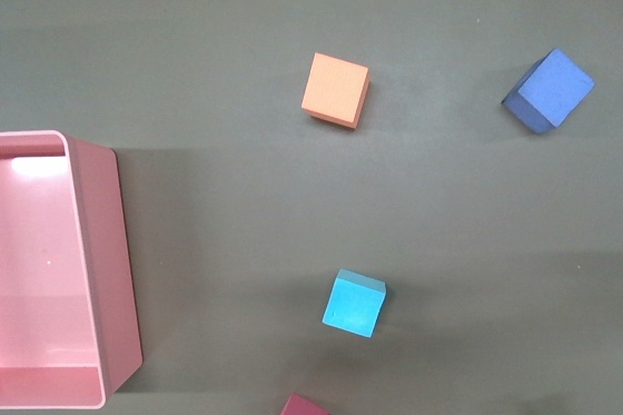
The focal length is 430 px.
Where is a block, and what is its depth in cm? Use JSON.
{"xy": [552, 88], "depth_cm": 45.5}
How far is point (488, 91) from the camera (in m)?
0.52
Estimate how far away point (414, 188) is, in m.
0.54
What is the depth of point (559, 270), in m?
0.55
